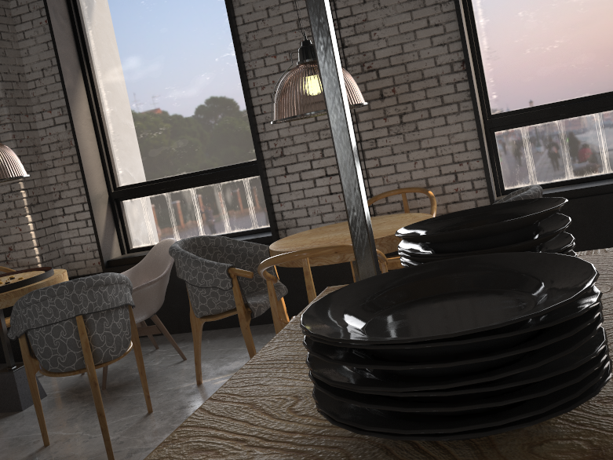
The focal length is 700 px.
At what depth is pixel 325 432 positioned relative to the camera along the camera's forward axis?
0.75 metres

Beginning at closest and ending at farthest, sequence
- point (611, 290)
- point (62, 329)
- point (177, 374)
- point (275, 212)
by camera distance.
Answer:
point (611, 290) → point (62, 329) → point (177, 374) → point (275, 212)

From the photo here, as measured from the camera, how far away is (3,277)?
15.9 ft

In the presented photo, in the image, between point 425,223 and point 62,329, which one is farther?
point 62,329

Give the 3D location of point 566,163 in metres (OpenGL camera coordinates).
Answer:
(1.84, 0.47, -4.94)

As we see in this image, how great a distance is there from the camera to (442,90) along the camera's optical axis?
4.82 meters

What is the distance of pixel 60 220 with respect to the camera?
19.6 ft

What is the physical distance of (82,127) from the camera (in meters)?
5.80

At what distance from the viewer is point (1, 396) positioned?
180 inches

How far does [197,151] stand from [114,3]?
1.45m

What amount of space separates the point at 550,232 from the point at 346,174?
481mm

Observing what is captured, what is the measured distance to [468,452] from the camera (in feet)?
2.11

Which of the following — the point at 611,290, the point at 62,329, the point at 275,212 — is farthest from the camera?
the point at 275,212

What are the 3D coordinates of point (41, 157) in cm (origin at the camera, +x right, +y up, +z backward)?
(-226, 62, -589)

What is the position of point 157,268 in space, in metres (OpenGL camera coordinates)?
(-1.10, -0.28, -5.13)

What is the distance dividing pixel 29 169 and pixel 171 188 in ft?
3.85

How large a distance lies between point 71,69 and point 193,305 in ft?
9.14

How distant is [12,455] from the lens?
12.4ft

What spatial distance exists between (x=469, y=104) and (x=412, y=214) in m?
1.15

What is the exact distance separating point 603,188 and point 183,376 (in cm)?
302

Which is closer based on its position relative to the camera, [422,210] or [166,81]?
[422,210]

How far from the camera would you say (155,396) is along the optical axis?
429cm

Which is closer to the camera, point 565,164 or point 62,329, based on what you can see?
point 62,329
